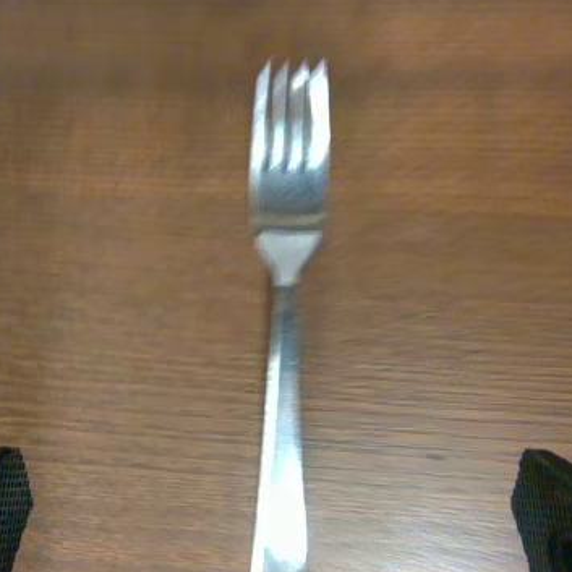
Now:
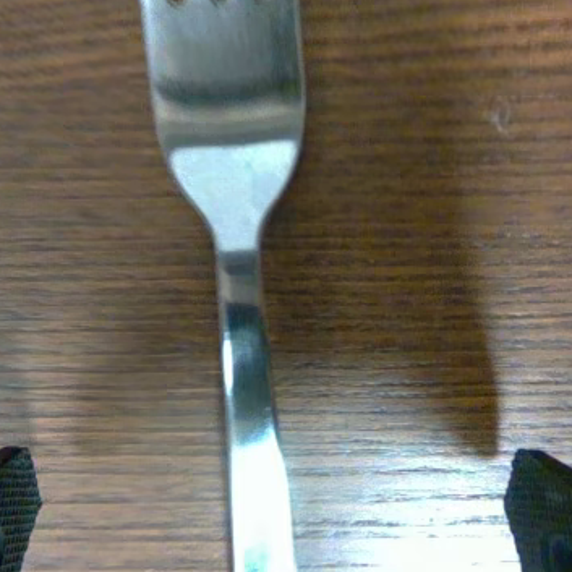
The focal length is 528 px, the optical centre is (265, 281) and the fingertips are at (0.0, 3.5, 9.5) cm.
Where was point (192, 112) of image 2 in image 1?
[269, 218]
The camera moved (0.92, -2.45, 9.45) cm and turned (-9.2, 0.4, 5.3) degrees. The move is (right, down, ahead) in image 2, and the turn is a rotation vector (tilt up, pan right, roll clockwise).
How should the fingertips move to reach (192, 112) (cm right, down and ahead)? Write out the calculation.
Match in image 1: (269, 218)
Lens distortion: small
Corrected for the turn = (269, 218) rotated by (9.2, -0.4, -5.3) degrees = (255, 130)
Parallax in x = 255 − 192 = 63 px
Pixels from centre = 255 − 265 = -10 px
Depth = (focal length × move right − pixels from centre × move ahead) / parallax = (528 × 0.92 − (-10) × 9.45) / 63 = (485.76 − (-94.5)) / 63 = 580.26 / 63 = 9.2 cm
Right of the camera = (x − centre x) × depth / focal length = (192 − 265) × 9.2 / 528 = -1.3 cm
Down from the camera = (y − centre y) × depth / focal length = (112 − 281) × 9.2 / 528 = -2.9 cm
From the fingertips = (right, down, depth) − fingertips = (-1.3, -2.9, 9.2) − (0.0, 3.5, 9.5) = (-1.3, -6.4, -0.3) cm
Between the fingers? no
